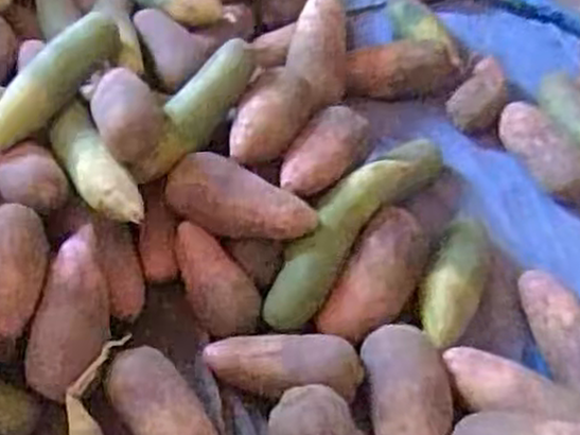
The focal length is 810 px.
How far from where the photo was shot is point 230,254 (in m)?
0.840

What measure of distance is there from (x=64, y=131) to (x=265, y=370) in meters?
0.320

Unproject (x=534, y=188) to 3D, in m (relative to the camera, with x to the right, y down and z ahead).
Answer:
(0.277, -0.035, 1.003)

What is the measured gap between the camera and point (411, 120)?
106.7cm

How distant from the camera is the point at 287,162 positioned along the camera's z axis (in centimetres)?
86.3

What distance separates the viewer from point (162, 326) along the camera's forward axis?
85.0 cm

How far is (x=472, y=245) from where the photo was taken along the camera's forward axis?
0.912 meters

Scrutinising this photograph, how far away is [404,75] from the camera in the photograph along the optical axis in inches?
42.79

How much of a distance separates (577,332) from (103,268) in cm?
46.5

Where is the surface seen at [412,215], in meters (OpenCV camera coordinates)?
(0.126, -0.003, 0.900)

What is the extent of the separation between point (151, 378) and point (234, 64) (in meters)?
0.341

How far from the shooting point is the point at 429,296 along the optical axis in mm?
850

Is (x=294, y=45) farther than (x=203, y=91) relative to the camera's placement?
Yes

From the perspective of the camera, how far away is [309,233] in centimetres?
83.3

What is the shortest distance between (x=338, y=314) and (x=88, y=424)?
0.908ft

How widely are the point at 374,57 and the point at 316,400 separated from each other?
0.512 metres

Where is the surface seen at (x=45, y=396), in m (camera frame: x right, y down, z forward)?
(-0.233, 0.170, 0.744)

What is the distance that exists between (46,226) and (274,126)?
267 millimetres

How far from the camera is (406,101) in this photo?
108.8cm

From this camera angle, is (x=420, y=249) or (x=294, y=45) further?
(x=294, y=45)
